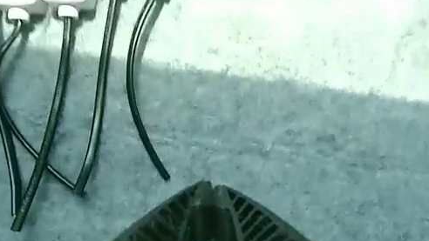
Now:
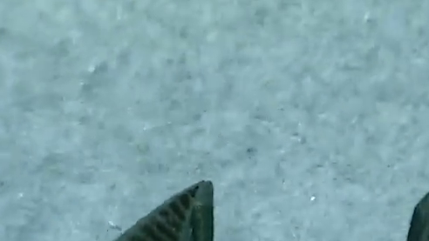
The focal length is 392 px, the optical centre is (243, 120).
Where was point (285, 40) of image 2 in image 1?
out of view
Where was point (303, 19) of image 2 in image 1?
out of view
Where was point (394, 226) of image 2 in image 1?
out of view
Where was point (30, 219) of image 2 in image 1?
out of view
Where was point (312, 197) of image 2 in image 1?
out of view
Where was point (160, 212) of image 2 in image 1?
on the gripper
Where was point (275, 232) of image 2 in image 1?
out of view
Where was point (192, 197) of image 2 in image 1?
on the gripper
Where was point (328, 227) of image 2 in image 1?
out of view
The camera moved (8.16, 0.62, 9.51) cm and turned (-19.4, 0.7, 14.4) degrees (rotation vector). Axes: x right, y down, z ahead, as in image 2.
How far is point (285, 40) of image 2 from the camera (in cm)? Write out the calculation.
Match in image 1: out of view, so can't triangulate
Estimated depth ~ 15.5 cm
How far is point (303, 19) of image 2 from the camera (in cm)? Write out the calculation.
Match in image 1: out of view, so can't triangulate
Estimated depth ~ 15.5 cm
